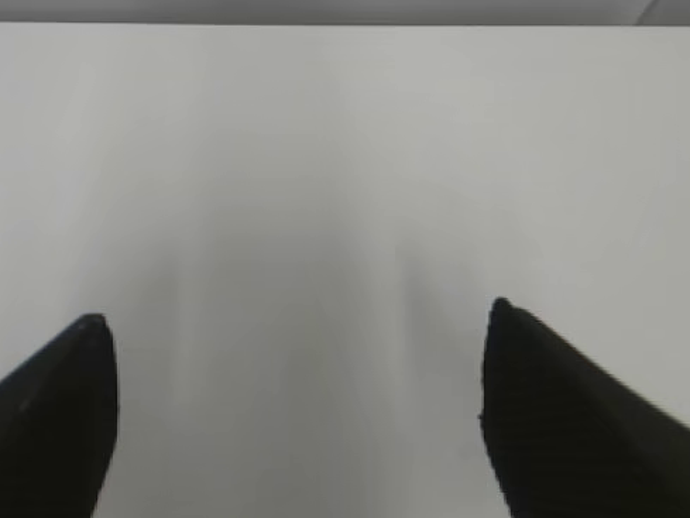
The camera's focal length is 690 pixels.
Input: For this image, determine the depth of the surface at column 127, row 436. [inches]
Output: 6.7 inches
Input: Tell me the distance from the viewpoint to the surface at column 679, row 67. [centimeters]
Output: 24.7 centimeters
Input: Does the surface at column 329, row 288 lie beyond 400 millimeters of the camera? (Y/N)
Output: N
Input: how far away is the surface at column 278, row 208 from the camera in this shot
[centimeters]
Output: 20.1 centimeters
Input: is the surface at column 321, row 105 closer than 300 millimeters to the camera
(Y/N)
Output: Y
